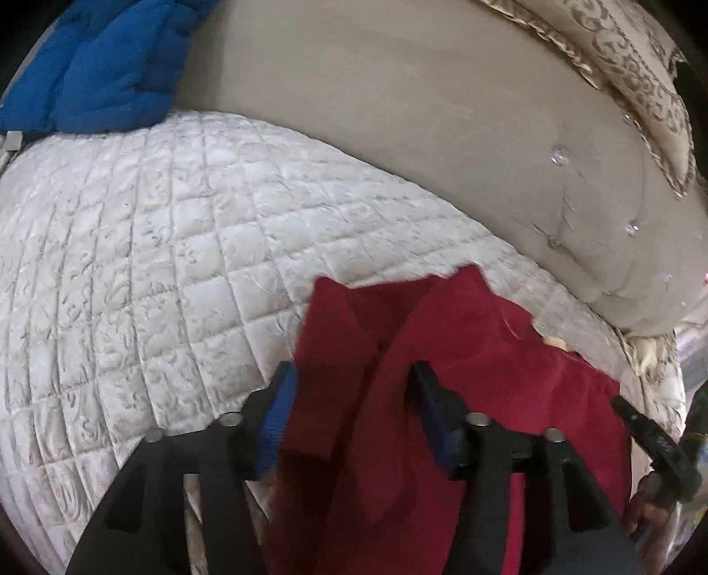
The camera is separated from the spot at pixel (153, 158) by 17 centimeters.
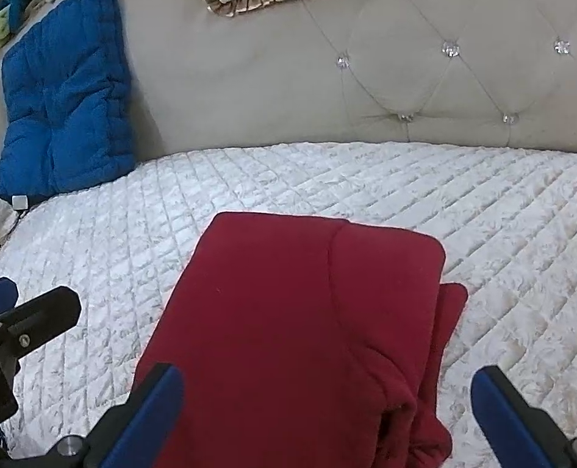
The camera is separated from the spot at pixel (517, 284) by 27 centimeters.
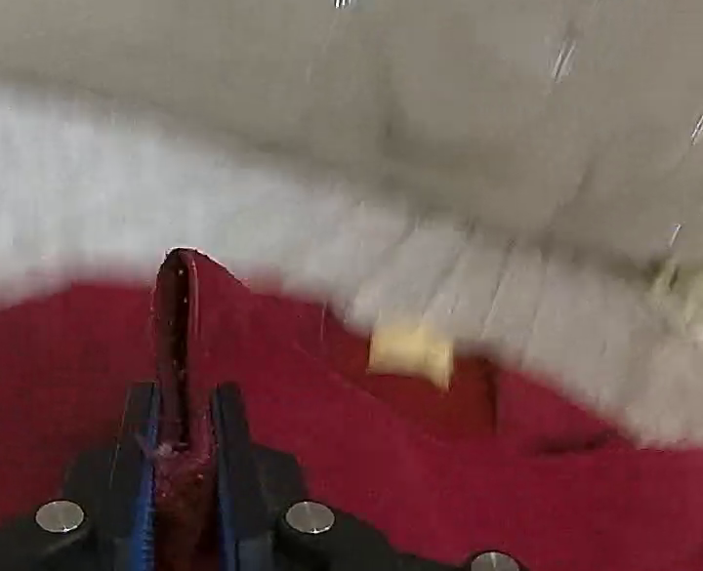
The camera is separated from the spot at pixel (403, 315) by 33 centimeters.
